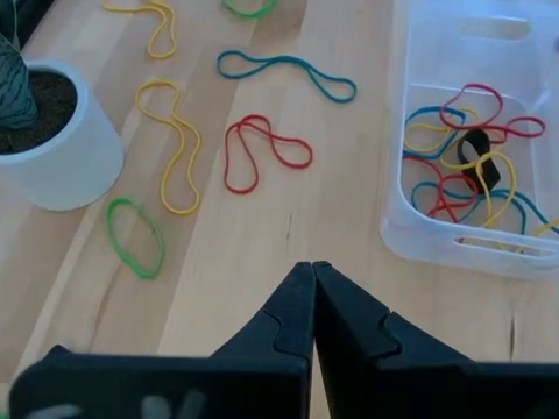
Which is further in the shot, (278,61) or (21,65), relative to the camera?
(278,61)

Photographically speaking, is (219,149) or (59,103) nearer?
(59,103)

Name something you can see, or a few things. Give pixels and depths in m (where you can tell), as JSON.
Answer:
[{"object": "white pot", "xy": [64, 157], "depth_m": 0.257}, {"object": "red band", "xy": [270, 135]}]

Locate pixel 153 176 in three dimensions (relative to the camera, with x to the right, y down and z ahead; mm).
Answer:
(-108, -28, 318)

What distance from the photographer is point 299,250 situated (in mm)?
288

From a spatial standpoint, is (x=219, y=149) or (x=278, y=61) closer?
(x=219, y=149)

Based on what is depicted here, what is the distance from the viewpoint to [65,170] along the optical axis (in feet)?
0.872

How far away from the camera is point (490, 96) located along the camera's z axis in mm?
352

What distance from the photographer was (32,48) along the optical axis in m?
0.389

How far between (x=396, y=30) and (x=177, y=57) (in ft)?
0.743

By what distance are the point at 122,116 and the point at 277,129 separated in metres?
0.146

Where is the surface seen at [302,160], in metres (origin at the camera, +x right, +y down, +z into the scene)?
(0.019, -0.042, 0.324)

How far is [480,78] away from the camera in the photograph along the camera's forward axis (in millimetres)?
363

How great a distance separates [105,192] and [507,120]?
0.355 m

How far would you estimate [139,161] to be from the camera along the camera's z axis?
32.5 cm

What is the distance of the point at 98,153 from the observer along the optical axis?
28.5 cm

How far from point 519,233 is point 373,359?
0.940 feet

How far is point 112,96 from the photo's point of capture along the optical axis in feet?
1.175
